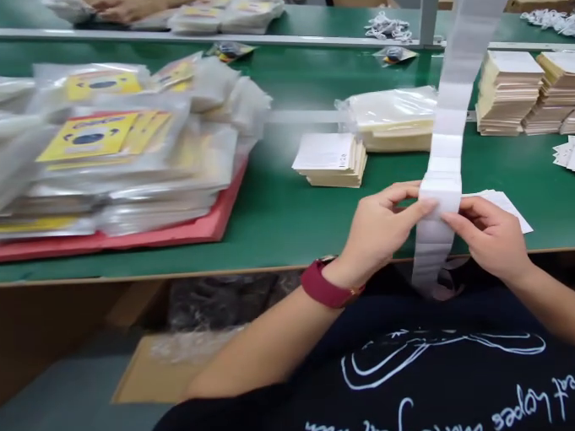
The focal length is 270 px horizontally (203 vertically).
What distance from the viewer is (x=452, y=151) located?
294 mm

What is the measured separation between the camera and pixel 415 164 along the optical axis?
1.299ft

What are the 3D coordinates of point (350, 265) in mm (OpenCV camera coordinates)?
(53, 60, 248)

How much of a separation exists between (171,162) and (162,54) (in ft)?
2.761

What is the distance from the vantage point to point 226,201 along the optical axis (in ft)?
1.359

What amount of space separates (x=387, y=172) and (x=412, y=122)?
0.111 meters

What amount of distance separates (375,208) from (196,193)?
0.223 meters

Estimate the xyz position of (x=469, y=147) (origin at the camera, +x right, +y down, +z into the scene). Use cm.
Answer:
(31.2, -16.5, 40.1)

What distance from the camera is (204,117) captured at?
0.434 m

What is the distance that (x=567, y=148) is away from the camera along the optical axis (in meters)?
0.303

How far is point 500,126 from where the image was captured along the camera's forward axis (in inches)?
13.82

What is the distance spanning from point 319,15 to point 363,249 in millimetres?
1410

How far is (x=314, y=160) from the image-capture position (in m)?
0.378

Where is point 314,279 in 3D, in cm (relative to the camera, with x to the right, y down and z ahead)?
(2.5, 7.8, 27.1)

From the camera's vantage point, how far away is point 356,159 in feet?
1.243

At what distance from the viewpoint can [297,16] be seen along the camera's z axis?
96.2 cm
